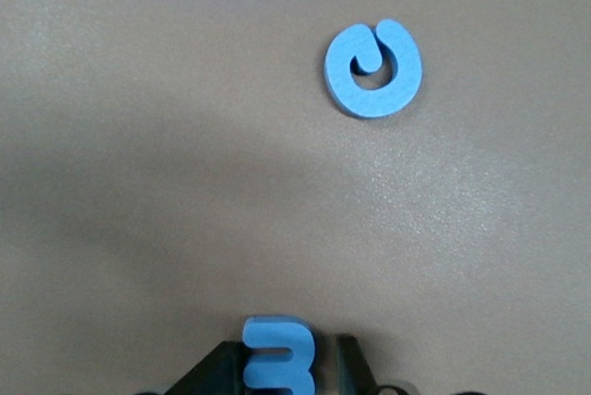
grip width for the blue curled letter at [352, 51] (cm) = 3.2
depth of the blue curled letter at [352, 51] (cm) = 14.5
